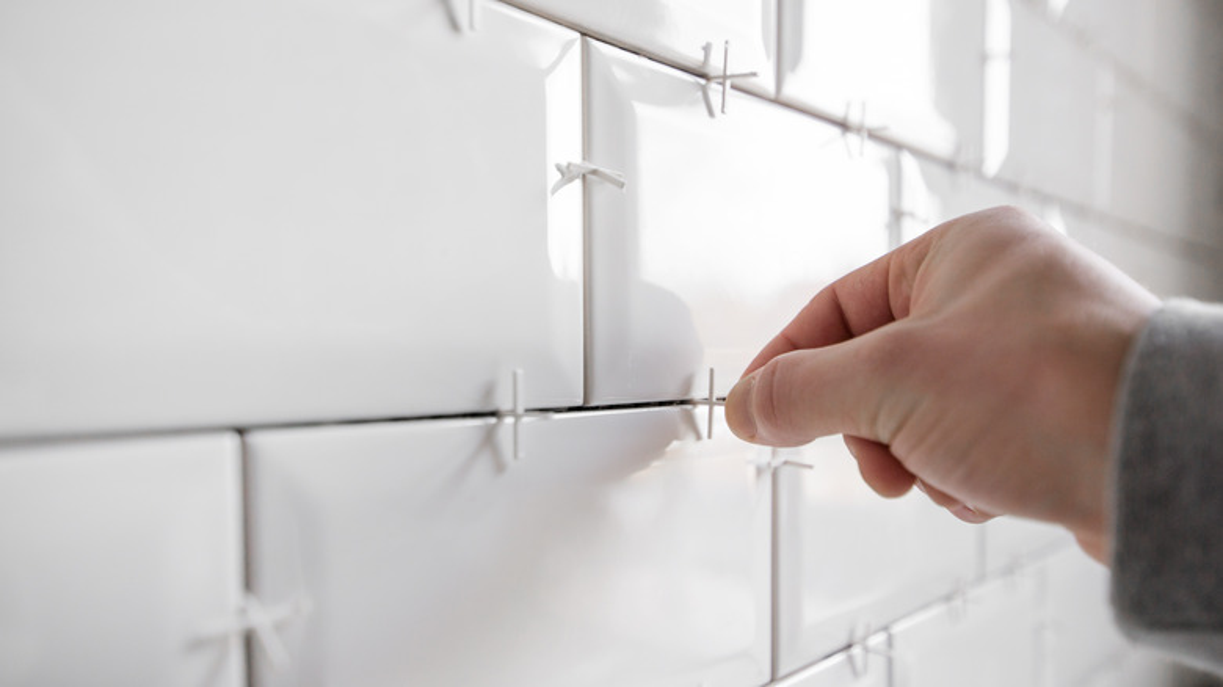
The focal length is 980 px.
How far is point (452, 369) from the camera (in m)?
0.242
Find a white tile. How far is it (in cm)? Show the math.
Pixel: (709, 228)
Opposite edges: (624, 400), (769, 102)
Apparent size = √((769 - 624)² + (400 - 102)²) = 331 px
Real size ≈ 10.3 cm
Depth = focal length × real size / apparent size = 980 × 10.3 / 331 = 30.5 cm
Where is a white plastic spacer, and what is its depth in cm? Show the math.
Pixel: (261, 626)
Opposite edges: (199, 634), (309, 612)
Apparent size = √((309 - 199)² + (634 - 612)²) = 112 px
Real size ≈ 2.4 cm
Depth = focal length × real size / apparent size = 980 × 2.4 / 112 = 21.0 cm
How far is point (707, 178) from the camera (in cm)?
30.6
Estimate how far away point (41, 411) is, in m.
0.187
